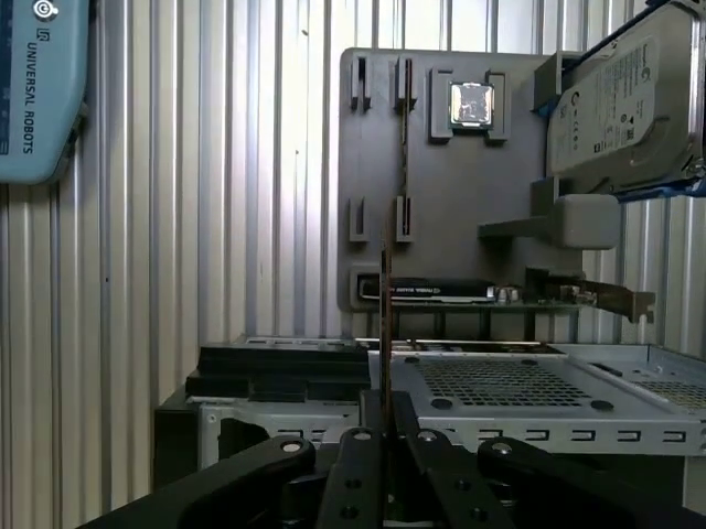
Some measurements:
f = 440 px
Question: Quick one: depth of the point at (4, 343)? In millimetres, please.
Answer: about 353mm

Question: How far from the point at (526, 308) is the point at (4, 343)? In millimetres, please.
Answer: about 435mm

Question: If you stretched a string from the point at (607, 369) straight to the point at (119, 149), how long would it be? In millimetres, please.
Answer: about 422mm

